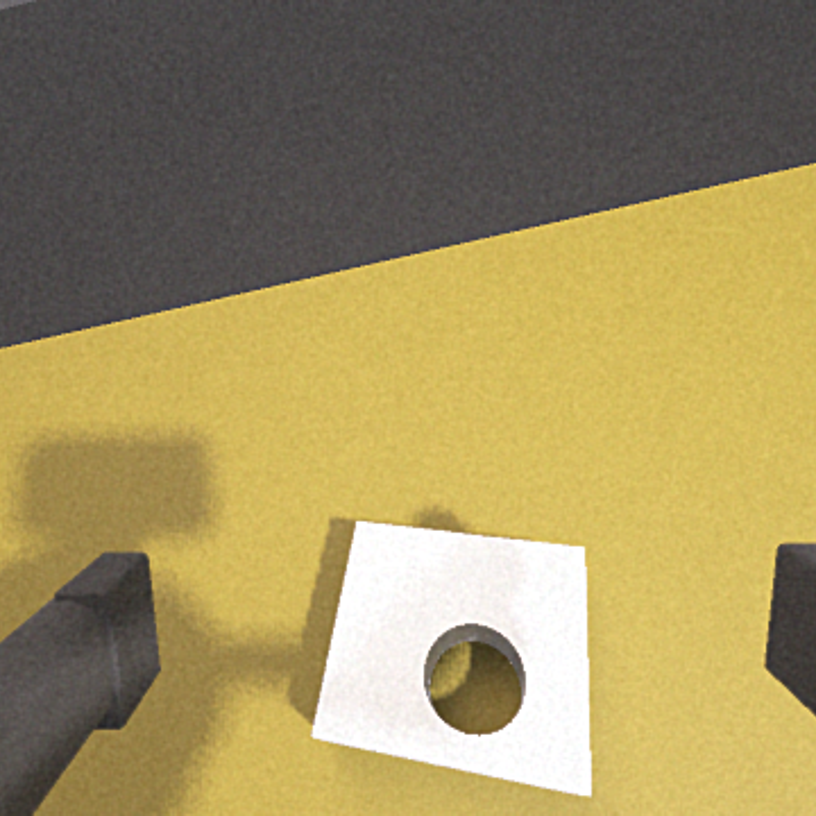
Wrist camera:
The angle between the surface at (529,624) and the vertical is 90°.
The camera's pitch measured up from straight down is 35°.
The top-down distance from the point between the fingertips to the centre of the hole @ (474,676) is 0.3 cm.
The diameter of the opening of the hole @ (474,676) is 3.1 cm.
